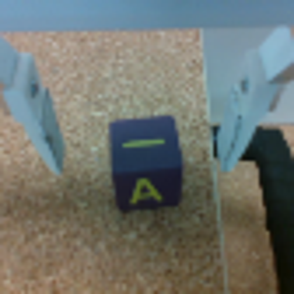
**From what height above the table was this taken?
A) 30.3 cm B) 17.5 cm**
B

